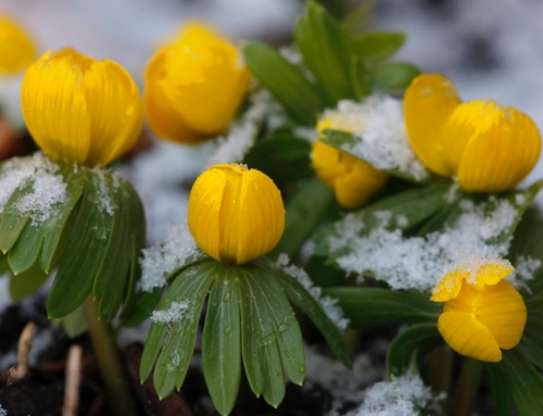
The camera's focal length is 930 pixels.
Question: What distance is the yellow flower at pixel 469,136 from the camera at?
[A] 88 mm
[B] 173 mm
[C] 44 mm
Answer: [B]

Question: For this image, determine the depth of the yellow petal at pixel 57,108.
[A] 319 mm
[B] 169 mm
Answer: [B]

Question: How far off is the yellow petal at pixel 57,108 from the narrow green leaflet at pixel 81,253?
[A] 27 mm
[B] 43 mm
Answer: [A]

